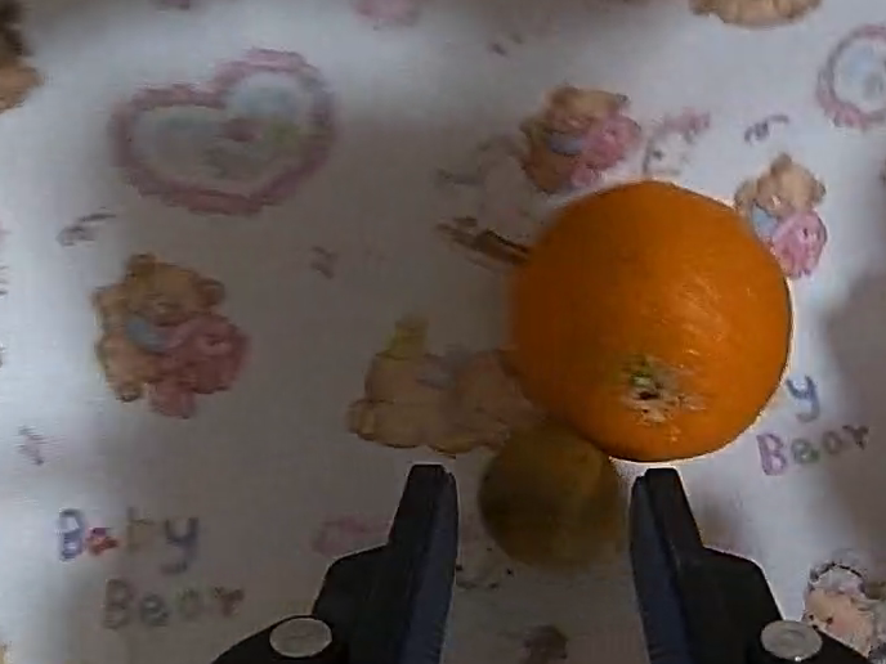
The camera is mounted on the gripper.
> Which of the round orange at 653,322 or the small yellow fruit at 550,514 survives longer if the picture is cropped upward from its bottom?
the round orange
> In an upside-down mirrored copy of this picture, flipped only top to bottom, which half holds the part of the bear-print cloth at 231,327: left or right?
left
